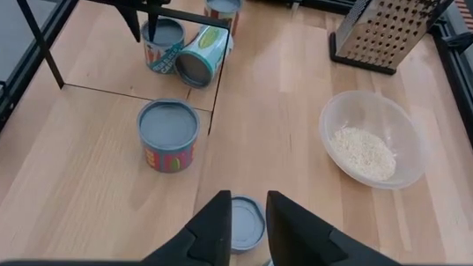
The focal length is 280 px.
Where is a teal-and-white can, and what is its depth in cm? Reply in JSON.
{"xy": [200, 56], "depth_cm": 40.5}
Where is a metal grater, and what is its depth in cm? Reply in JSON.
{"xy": [384, 26], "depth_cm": 46.6}
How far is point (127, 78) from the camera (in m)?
0.45
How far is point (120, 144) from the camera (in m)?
0.34
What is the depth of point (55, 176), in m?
0.31
